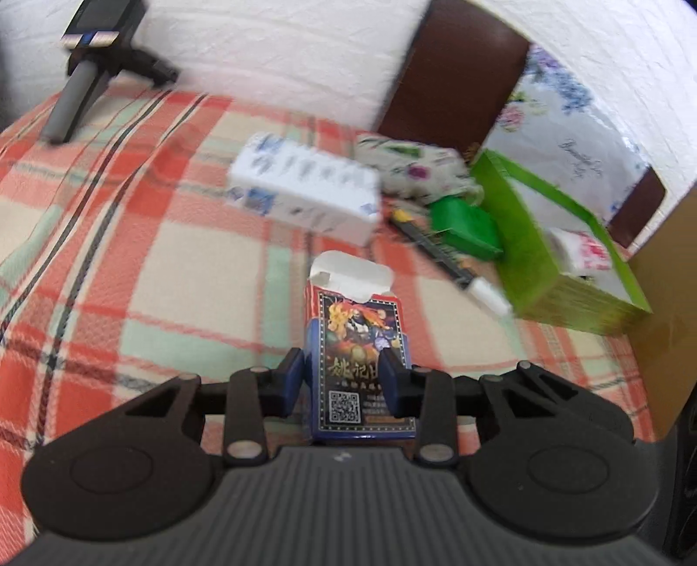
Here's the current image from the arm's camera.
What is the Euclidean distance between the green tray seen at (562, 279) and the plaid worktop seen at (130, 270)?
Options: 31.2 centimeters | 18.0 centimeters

31.2 centimeters

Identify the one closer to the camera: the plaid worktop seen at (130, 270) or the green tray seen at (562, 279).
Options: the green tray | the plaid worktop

the plaid worktop

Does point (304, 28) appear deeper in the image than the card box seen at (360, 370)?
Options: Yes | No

Yes

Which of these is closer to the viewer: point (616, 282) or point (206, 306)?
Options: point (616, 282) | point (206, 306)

point (206, 306)

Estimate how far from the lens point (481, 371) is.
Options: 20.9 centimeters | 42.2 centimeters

20.9 centimeters

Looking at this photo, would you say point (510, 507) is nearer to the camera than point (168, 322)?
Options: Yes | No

Yes

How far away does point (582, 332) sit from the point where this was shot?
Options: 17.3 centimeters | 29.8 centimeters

29.8 centimeters

